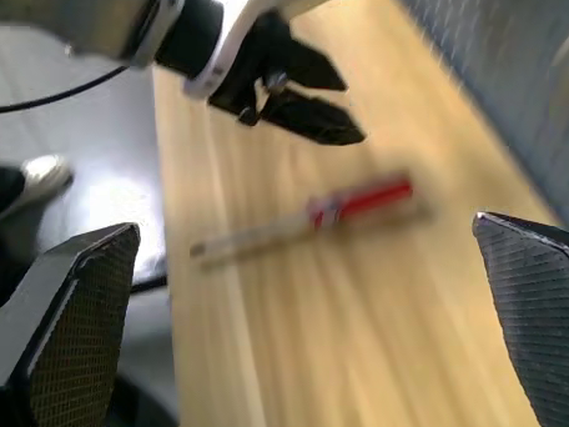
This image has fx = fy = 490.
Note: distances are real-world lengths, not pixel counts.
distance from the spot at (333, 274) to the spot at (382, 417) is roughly 9.5 cm
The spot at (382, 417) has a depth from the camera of 27.3 cm.
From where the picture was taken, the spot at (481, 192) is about 36.0 cm away.
